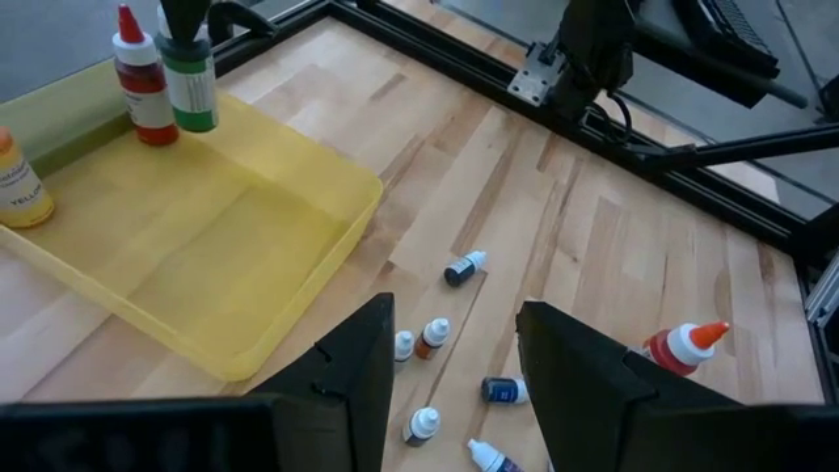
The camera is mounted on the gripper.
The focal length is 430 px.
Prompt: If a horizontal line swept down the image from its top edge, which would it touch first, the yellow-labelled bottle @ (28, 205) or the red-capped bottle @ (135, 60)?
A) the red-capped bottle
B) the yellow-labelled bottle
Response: A) the red-capped bottle

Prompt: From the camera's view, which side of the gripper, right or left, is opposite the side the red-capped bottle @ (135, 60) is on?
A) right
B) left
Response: A) right

